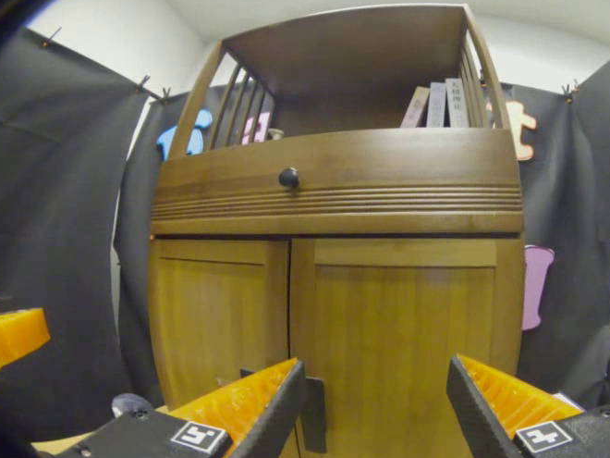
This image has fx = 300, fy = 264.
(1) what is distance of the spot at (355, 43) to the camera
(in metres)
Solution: 0.552 metres
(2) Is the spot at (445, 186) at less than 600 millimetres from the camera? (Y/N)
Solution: Y
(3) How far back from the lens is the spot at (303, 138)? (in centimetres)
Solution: 37.7 centimetres
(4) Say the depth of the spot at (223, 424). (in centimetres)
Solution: 8.3 centimetres
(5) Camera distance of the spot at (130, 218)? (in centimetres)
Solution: 104.5 centimetres
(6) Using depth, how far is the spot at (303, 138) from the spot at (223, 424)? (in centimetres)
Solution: 36.4 centimetres
